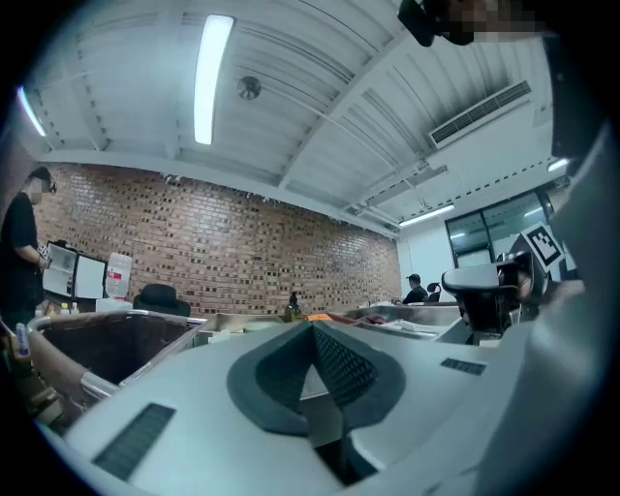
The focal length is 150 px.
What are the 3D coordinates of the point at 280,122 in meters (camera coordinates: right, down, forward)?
(-0.525, -2.008, 1.930)

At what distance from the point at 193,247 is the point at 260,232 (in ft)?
3.731

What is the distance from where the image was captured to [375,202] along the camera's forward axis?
3741 mm

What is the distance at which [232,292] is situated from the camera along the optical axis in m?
2.004

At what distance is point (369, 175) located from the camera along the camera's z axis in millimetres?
3039

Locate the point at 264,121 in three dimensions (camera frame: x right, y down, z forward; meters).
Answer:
(-0.776, -2.023, 1.887)

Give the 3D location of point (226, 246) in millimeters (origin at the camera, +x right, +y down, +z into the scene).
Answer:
(-1399, 14, 2157)

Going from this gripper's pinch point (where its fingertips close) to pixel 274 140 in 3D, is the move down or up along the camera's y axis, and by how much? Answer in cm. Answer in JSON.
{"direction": "up", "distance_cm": 193.7}

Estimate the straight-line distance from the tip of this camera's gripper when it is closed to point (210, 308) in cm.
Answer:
239.4

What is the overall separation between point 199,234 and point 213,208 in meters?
0.533

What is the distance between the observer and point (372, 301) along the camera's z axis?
3.627 meters

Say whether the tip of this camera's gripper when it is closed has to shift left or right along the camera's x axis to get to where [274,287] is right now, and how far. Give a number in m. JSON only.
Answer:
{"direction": "left", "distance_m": 0.653}

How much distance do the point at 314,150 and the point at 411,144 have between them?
1885 millimetres

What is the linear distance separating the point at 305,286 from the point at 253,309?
1032mm

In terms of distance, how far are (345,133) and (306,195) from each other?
1730mm

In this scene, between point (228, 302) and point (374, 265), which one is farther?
point (374, 265)

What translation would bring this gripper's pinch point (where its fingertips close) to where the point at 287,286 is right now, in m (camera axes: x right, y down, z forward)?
(-0.457, 0.665, 2.386)

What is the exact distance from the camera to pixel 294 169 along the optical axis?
2.552m

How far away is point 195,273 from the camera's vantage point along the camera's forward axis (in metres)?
1.803

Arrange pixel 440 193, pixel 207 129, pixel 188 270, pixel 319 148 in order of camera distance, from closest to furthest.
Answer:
1. pixel 207 129
2. pixel 188 270
3. pixel 319 148
4. pixel 440 193

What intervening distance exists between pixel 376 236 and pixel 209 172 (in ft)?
15.918

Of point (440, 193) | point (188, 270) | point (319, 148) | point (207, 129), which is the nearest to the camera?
point (207, 129)

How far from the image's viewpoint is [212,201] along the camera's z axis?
223.8cm

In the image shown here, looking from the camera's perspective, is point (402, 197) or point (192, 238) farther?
point (402, 197)

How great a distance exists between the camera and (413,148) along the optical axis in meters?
2.214

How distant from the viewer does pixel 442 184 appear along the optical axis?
116.41 inches

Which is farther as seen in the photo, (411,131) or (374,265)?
(374,265)
